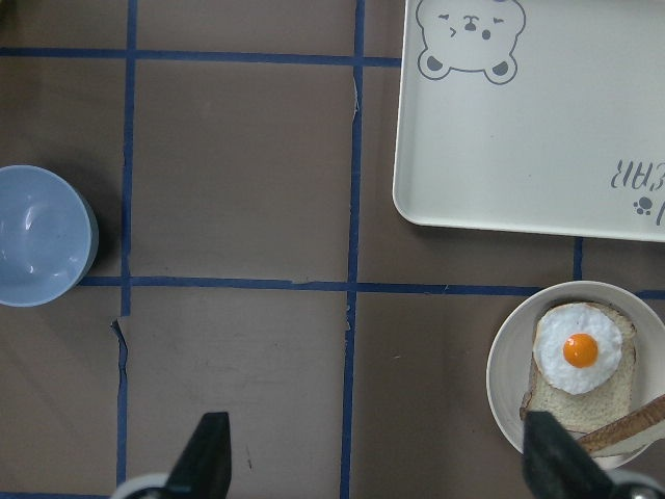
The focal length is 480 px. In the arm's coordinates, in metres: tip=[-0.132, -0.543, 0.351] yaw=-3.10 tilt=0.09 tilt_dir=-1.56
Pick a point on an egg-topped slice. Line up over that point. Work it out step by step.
Egg-topped slice: at (578, 340)
Spot straight below the gripper: (346, 300)
Error right in the image ≈ 0.232 m
Error up in the image ≈ -0.040 m
Image right, in the arm's axes = (cos(yaw), sin(yaw)) = (cos(-3.10), sin(-3.10)) = (-0.999, -0.042)
Image up, in the arm's axes = (-sin(yaw), cos(yaw)) = (0.042, -0.999)
Move = error right × image right + error up × image up = 0.232 × (-0.999, -0.042) + (-0.040) × (0.042, -0.999) = (-0.233, 0.030) m
Goal = tip + move = (-0.132, -0.543) + (-0.233, 0.030) = (-0.365, -0.513) m
Length of the move = √((-0.233)² + 0.030²) = 0.235 m
Lined up before the move (within 0.02 m)? 0.235 ≥ 0.02, so no
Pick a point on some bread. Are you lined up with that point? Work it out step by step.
Bread: at (585, 413)
Spot straight below the gripper: (346, 300)
Error right in the image ≈ 0.246 m
Error up in the image ≈ -0.118 m
Image right, in the arm's axes = (cos(yaw), sin(yaw)) = (cos(-3.10), sin(-3.10)) = (-0.999, -0.042)
Image up, in the arm's axes = (-sin(yaw), cos(yaw)) = (0.042, -0.999)
Move = error right × image right + error up × image up = 0.246 × (-0.999, -0.042) + (-0.118) × (0.042, -0.999) = (-0.251, 0.108) m
Goal = tip + move = (-0.132, -0.543) + (-0.251, 0.108) = (-0.383, -0.435) m
Length of the move = √((-0.251)² + 0.108²) = 0.273 m
Lined up (within 0.02 m)? 0.273 ≥ 0.02, so no
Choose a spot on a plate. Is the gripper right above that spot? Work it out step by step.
Plate: at (509, 363)
Spot straight below the gripper: (346, 300)
Error right in the image ≈ 0.171 m
Error up in the image ≈ -0.068 m
Image right, in the arm's axes = (cos(yaw), sin(yaw)) = (cos(-3.10), sin(-3.10)) = (-0.999, -0.042)
Image up, in the arm's axes = (-sin(yaw), cos(yaw)) = (0.042, -0.999)
Move = error right × image right + error up × image up = 0.171 × (-0.999, -0.042) + (-0.068) × (0.042, -0.999) = (-0.174, 0.061) m
Goal = tip + move = (-0.132, -0.543) + (-0.174, 0.061) = (-0.306, -0.482) m
Length of the move = √((-0.174)² + 0.061²) = 0.184 m
Lined up (within 0.02 m)? 0.184 ≥ 0.02, so no
